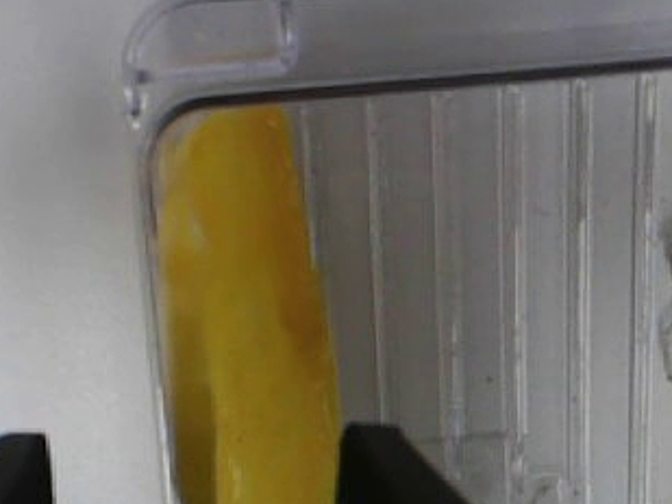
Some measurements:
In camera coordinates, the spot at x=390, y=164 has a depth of 187mm.
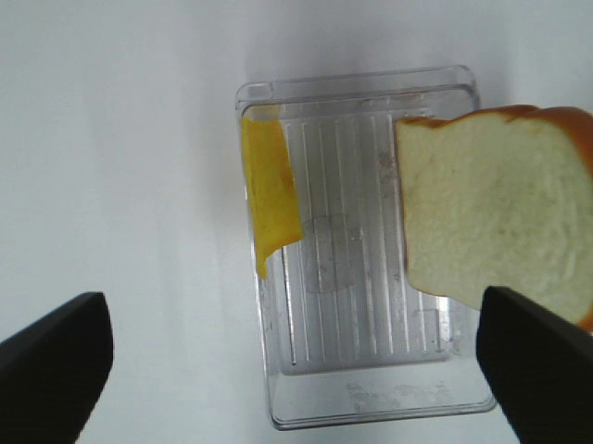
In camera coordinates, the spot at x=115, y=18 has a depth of 290mm.
